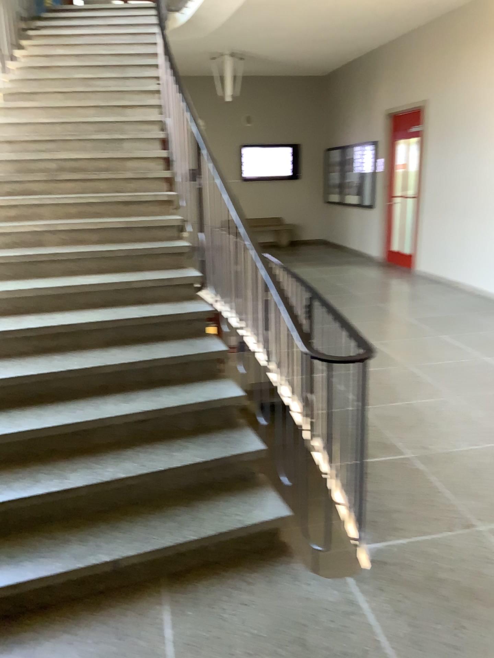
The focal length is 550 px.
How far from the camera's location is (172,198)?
401 centimetres

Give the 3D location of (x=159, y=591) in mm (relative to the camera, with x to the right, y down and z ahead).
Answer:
(-332, 1036, 2111)

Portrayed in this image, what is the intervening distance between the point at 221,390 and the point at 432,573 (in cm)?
128

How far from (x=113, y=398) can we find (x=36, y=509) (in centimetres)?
68

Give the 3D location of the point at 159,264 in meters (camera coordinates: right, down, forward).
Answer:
(-0.57, -0.38, 3.62)

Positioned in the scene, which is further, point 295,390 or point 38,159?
point 38,159

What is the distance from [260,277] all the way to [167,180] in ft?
6.48

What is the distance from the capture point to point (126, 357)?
2.99m

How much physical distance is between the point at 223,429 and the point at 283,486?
1.40 ft

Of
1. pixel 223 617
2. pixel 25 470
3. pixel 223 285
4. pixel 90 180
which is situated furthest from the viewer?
pixel 90 180

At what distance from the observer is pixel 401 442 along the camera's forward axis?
318 centimetres

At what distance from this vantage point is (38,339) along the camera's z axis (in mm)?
3010

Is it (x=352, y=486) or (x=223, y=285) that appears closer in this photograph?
(x=352, y=486)

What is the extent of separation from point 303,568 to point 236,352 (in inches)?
48.6

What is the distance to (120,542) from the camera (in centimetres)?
218

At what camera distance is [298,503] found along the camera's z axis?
92.3 inches

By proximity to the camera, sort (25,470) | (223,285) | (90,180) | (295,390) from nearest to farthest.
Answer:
(295,390) < (25,470) < (223,285) < (90,180)

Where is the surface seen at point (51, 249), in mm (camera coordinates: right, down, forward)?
(-1304, -486, 3684)

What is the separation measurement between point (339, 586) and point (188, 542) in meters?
0.61

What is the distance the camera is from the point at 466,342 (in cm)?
491

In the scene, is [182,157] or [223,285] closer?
[223,285]

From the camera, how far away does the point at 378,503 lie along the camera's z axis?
2.61 m

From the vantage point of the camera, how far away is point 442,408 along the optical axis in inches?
142
